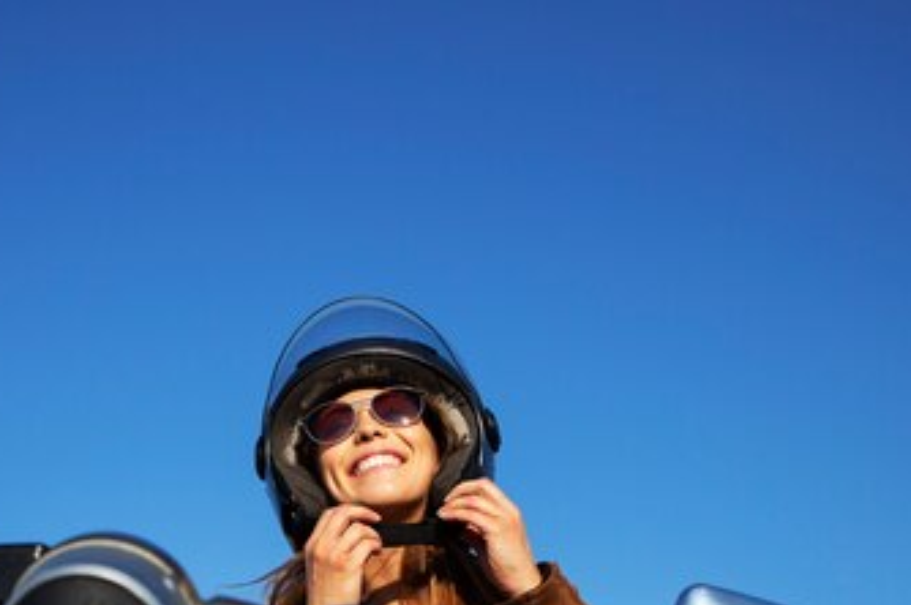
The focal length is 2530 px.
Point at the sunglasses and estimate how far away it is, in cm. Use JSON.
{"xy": [347, 415], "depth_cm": 288.3}
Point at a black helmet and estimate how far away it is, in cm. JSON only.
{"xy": [366, 363], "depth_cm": 287.9}
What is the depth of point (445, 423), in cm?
292.4
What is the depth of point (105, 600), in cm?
164.2
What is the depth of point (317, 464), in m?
2.958
